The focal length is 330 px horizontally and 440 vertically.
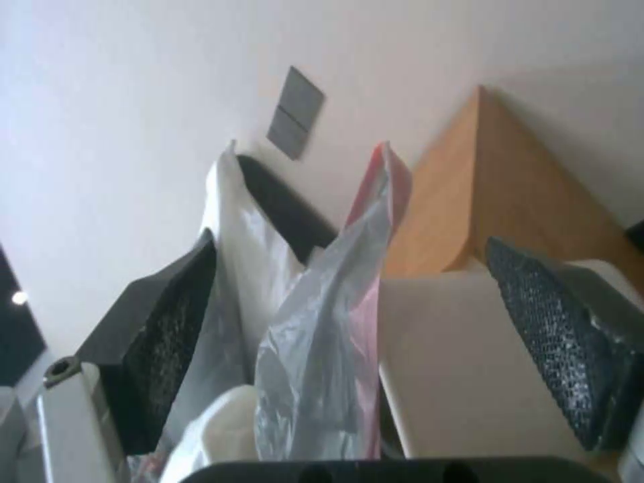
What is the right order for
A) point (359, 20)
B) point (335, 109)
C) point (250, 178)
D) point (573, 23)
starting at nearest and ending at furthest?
point (573, 23) → point (359, 20) → point (335, 109) → point (250, 178)

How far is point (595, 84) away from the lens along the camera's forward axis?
548 millimetres

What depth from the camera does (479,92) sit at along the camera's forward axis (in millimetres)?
594

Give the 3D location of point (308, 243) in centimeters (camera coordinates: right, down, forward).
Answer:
(-3.9, 0.5, 94.3)

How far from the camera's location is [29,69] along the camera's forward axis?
40.84 inches

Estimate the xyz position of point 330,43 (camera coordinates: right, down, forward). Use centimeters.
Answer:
(1.7, -30.7, 67.0)

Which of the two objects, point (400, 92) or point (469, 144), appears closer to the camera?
point (469, 144)

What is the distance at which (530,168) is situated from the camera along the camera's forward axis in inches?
21.96

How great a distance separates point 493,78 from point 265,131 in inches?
20.79

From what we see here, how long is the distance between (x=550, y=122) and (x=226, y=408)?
0.666 metres

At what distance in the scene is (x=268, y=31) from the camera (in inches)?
27.80

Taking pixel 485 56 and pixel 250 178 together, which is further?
pixel 250 178

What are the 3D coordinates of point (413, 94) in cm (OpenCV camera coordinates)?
(18.6, -22.6, 66.3)

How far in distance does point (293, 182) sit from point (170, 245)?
68.9 cm

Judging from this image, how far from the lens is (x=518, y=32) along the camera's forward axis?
0.547 metres

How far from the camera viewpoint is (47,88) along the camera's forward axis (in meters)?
1.056

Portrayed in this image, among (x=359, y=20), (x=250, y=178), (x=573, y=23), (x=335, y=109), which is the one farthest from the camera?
(x=250, y=178)

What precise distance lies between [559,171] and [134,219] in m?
1.396

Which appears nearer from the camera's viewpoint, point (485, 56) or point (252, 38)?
point (485, 56)

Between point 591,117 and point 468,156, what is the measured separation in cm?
26.8

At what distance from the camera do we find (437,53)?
1.993ft

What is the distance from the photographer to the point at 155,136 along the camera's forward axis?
1003mm

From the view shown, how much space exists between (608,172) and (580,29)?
22.3 cm
